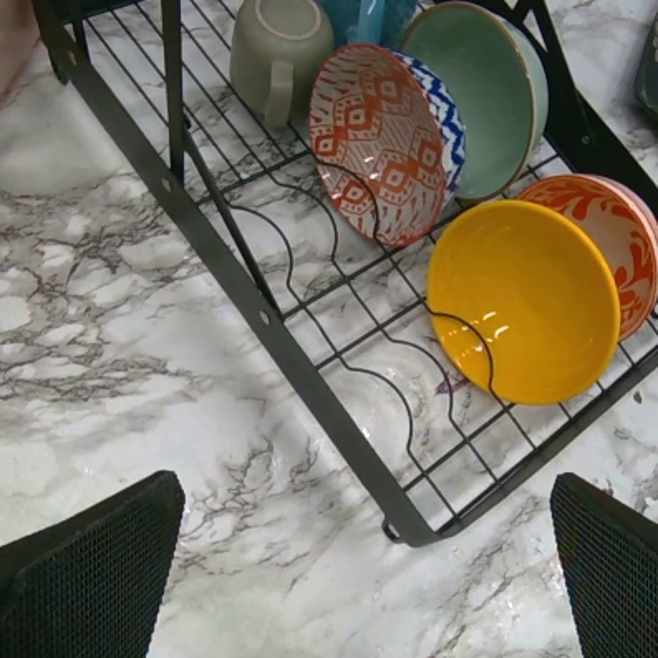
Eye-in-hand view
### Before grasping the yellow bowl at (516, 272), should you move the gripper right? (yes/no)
Yes

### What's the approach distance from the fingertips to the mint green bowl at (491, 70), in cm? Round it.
33cm

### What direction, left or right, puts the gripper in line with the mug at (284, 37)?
Left

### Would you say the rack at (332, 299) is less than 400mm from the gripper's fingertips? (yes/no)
Yes

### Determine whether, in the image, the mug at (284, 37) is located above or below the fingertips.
Above

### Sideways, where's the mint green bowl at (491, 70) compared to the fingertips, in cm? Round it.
7cm right

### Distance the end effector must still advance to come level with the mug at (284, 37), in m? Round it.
0.34m

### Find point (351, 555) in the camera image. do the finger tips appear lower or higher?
Higher

